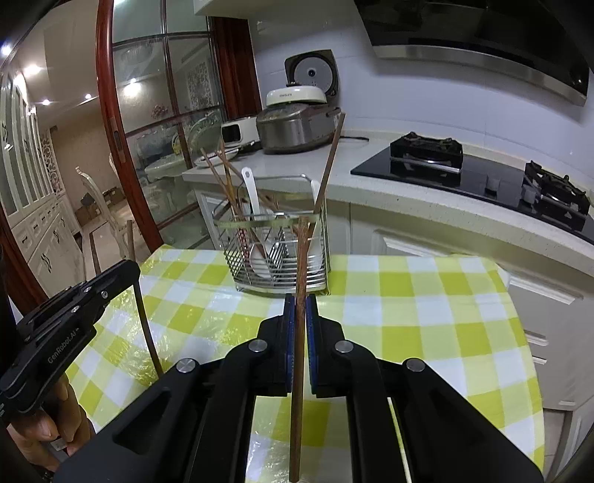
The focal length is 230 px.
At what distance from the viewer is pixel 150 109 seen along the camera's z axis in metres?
0.775

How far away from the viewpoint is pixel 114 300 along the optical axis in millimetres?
393

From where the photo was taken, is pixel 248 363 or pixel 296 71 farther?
pixel 296 71

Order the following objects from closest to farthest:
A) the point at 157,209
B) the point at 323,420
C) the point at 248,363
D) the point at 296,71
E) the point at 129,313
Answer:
the point at 248,363
the point at 323,420
the point at 129,313
the point at 296,71
the point at 157,209

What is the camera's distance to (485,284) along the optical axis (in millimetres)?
302

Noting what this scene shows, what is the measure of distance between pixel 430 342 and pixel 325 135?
2.586 ft

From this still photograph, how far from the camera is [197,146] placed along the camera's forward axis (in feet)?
3.518

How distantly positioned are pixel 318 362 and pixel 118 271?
14.7 cm

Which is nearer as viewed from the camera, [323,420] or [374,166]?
[323,420]

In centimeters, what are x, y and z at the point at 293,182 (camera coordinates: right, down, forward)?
(-1.2, -15.4, 54.8)

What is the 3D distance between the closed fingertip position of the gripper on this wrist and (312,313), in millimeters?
27

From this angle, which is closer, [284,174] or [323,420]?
[323,420]

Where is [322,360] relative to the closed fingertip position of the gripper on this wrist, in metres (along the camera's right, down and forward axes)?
(0.007, 0.005, -0.054)

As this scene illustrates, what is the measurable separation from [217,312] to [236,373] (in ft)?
1.034

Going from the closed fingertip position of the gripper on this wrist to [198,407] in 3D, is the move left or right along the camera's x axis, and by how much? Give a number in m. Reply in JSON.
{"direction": "left", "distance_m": 0.035}

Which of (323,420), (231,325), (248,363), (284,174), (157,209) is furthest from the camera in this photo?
(157,209)

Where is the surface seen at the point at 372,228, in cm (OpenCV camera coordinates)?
(17.0, -4.1, 51.2)

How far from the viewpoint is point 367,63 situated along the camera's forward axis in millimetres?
707

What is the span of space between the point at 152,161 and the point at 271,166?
67.3 cm

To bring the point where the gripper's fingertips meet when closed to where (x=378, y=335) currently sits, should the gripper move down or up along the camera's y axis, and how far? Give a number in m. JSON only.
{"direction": "down", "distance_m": 0.084}

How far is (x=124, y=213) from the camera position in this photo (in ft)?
5.604

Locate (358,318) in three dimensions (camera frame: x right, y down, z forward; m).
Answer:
(0.085, 0.104, 0.308)

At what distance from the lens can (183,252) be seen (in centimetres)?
51.8

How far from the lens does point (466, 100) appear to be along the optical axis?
0.560 meters

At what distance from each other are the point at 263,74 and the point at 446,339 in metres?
1.402

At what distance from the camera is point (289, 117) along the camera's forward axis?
2.278 ft

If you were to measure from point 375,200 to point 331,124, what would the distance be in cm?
53.6
